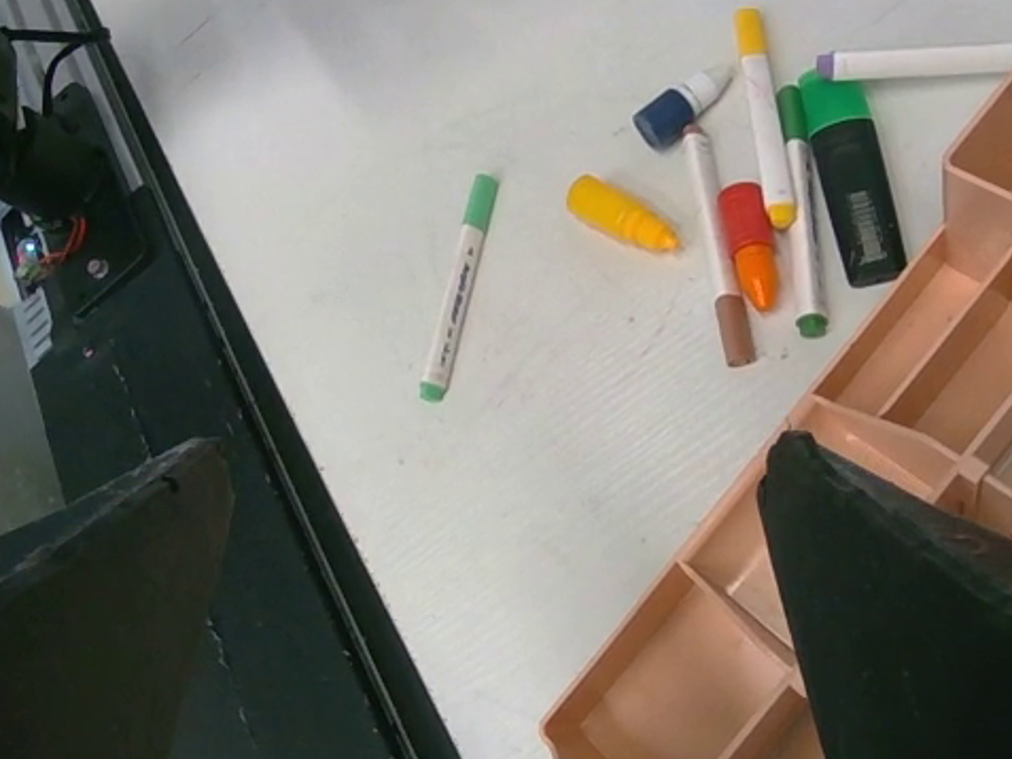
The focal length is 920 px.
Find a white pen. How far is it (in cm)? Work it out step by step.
Position in the image: (478, 208)
Edges: (429, 401), (489, 176)
Size in pixels = √((489 - 429)² + (401 - 176)²) = 233 px
Actual size ≈ 12.3 cm
Depth = focal length × actual size / size in pixels = 920 × 12.3 / 233 = 48.6 cm
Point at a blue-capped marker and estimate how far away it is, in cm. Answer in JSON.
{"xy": [677, 107], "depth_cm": 43.2}
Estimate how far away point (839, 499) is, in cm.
11.6
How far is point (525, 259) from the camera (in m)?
0.460
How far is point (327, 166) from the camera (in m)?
0.540
